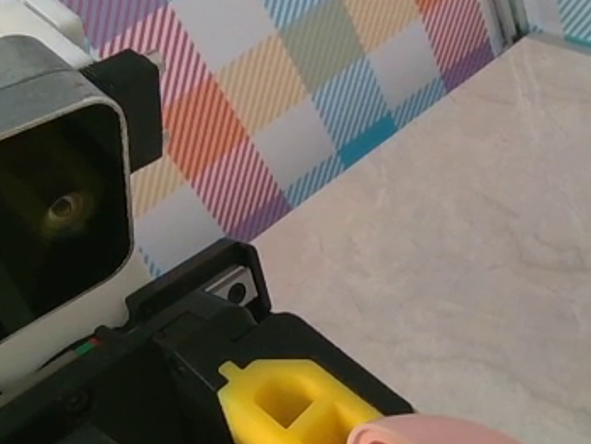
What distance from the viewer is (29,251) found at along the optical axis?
0.366ft

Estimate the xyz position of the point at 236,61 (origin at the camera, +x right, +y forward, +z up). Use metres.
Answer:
(-0.063, 0.734, 0.173)

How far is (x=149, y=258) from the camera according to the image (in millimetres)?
784

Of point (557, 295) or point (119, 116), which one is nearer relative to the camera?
point (119, 116)

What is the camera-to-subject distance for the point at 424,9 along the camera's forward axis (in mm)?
818

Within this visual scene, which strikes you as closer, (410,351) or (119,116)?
(119,116)

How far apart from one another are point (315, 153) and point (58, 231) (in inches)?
28.53

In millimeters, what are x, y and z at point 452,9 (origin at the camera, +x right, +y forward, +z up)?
(201, 839, 270)

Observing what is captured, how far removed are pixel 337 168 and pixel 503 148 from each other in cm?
23.5

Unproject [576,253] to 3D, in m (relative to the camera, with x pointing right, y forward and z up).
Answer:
(0.239, 0.549, -0.027)

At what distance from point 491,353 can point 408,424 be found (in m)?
0.442

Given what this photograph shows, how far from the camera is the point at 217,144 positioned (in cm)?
76.5

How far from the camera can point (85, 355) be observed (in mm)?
139

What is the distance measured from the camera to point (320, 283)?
661 mm

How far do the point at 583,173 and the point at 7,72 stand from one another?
1.967 feet

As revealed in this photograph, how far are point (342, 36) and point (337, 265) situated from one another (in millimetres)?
284

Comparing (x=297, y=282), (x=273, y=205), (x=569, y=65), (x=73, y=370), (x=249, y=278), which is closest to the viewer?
(x=73, y=370)

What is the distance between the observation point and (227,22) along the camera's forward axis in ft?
2.337

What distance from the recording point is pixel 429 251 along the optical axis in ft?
2.058

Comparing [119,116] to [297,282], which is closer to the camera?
[119,116]

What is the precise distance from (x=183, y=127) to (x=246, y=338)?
621 millimetres

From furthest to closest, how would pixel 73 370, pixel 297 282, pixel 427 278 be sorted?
pixel 297 282, pixel 427 278, pixel 73 370

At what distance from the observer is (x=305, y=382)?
130mm
